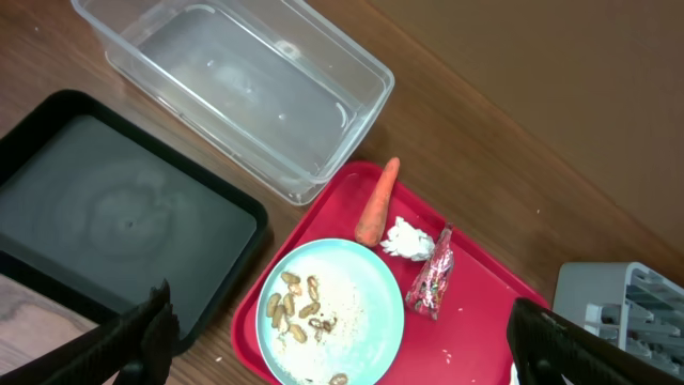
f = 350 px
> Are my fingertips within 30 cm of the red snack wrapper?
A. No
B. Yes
A.
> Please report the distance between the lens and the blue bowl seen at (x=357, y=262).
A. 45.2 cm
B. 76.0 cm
A.
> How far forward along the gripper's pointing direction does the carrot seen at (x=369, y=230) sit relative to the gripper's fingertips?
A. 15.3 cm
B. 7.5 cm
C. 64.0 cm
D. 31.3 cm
D.
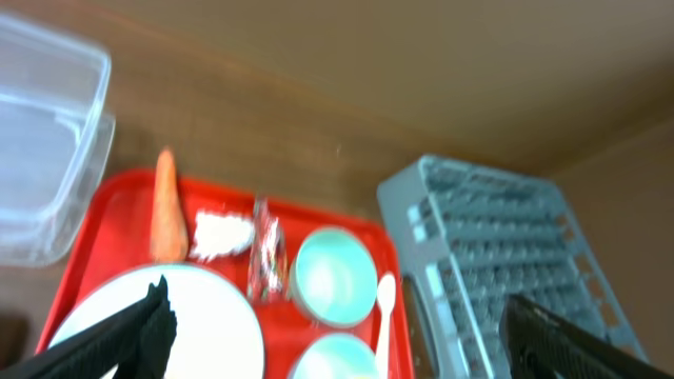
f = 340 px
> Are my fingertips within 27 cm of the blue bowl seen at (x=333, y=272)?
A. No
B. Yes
A.
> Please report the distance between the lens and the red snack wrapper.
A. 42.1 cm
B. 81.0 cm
A.
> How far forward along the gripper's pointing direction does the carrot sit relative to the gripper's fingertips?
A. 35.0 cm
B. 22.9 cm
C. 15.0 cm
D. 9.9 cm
B.
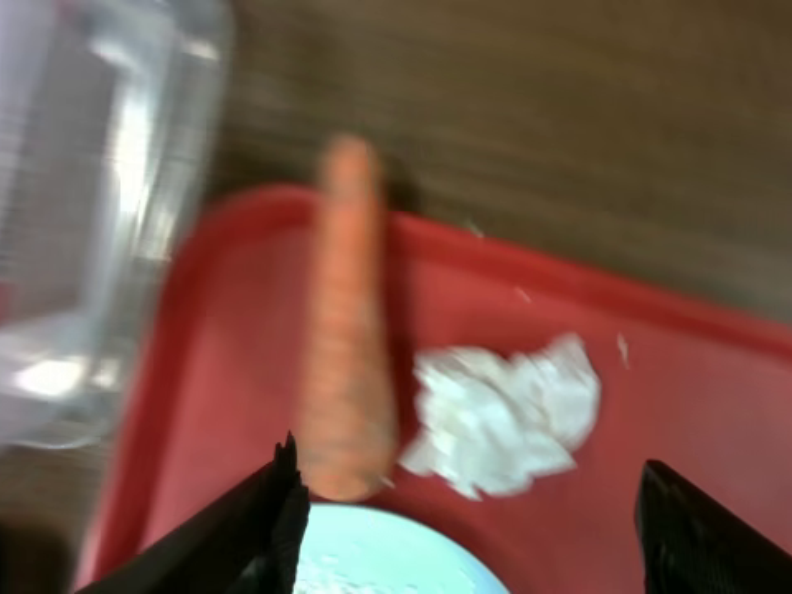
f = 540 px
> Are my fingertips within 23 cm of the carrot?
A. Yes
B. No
A.
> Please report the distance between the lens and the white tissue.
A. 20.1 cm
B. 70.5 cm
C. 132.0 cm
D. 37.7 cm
A.
